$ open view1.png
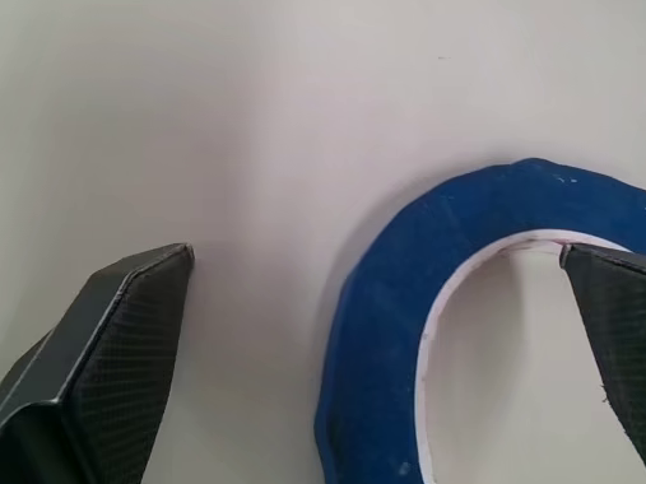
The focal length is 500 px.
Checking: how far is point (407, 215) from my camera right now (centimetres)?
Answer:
Depth: 10.7 cm.
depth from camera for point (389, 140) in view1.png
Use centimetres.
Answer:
Approximately 12.1 cm.
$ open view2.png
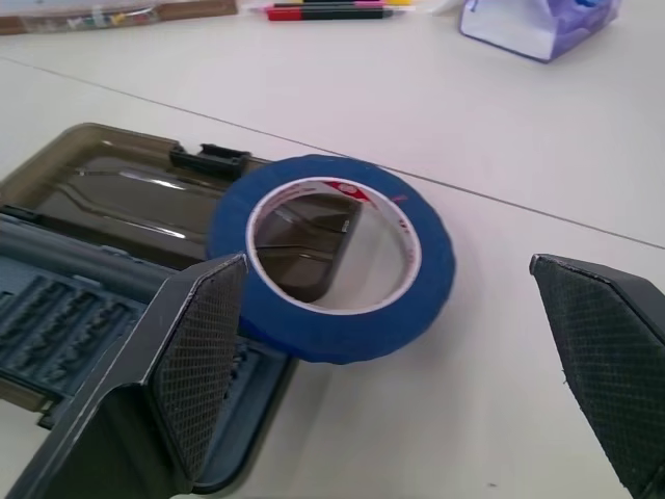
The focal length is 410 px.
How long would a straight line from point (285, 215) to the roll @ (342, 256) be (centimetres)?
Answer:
Looks like 4.1 cm.
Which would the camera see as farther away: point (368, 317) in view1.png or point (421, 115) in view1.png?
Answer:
Point (421, 115) in view1.png lies farther out.
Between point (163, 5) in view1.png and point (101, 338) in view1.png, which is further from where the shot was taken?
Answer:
Looks like point (163, 5) in view1.png.
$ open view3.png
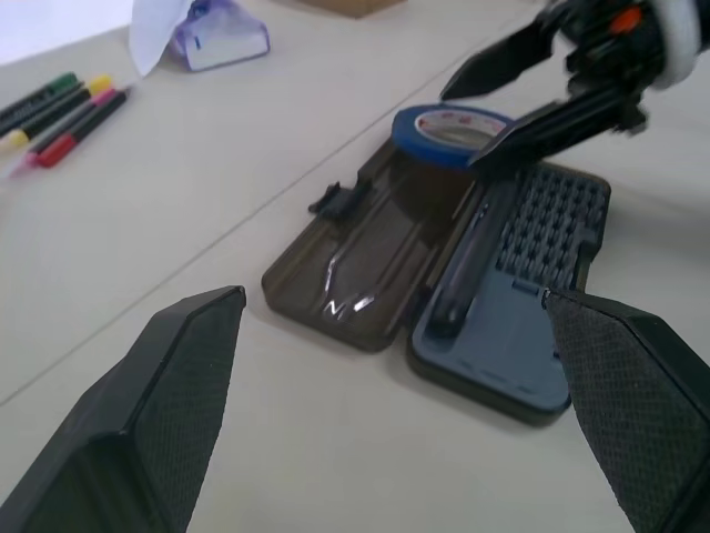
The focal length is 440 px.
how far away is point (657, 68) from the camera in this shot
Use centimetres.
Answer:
Maybe 22.2 cm.
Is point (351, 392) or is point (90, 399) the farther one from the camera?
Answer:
That's point (351, 392).
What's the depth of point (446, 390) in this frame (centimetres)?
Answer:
The camera is 20.9 cm from point (446, 390).
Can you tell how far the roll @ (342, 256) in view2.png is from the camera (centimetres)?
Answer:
Somewhere near 21.6 cm.
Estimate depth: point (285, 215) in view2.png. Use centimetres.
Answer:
I'd estimate 22.9 cm.
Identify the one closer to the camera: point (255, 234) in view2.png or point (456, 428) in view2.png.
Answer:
Pretty sure it's point (456, 428) in view2.png.
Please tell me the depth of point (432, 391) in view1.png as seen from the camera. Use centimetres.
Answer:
The depth is 10.3 cm.
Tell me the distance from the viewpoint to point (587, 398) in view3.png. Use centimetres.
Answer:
That's 8.4 cm.
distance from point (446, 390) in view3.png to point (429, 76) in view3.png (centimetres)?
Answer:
About 35.9 cm apart.
